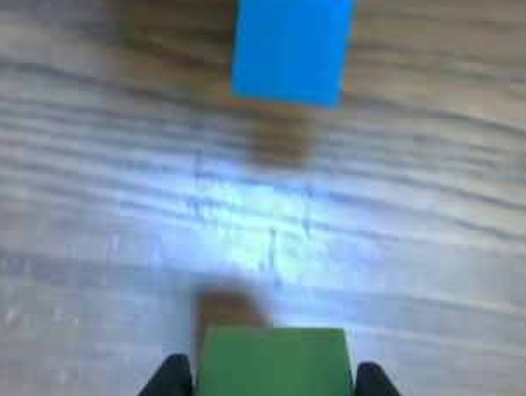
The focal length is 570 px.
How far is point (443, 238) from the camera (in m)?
0.184
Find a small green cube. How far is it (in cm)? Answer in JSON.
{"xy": [270, 384], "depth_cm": 8.8}
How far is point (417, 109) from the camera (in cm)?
16.8
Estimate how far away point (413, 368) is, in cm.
20.3
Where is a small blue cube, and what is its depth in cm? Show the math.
Pixel: (291, 42)
Edge pixels: (234, 36), (345, 49)
Size in pixels = sqrt((345 - 234)**2 + (49 - 36)**2) = 112 px
Real size ~ 2.7 cm
Depth = focal length * real size / size in pixels = 570 * 2.7 / 112 = 13.7 cm
